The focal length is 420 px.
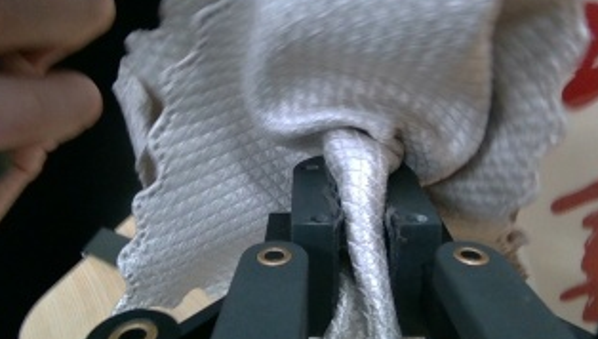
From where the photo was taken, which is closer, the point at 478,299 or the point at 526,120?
the point at 478,299

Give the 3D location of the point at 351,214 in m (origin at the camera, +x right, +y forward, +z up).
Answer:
(0.011, 0.083, -0.009)

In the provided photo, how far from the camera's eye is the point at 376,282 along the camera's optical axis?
0.077m

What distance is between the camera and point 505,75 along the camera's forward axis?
83mm

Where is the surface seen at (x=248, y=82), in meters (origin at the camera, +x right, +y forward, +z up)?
(-0.011, 0.092, 0.019)

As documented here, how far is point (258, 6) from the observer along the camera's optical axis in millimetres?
87

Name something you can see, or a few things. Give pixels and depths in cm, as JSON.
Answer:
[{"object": "grey cloth", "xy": [341, 103], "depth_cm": 9.1}]

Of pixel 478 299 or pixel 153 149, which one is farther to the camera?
pixel 153 149

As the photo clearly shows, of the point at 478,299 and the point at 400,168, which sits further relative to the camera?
the point at 400,168

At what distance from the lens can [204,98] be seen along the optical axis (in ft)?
0.309

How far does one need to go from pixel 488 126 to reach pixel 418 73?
0.020m

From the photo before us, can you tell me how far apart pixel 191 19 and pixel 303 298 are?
63mm

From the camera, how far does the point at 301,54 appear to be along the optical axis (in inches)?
3.42

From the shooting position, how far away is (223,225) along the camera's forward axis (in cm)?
10.4

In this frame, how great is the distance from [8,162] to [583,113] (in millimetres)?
143

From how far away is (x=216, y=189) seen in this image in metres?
0.100

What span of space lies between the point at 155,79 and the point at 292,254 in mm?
52

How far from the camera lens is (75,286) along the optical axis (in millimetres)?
285
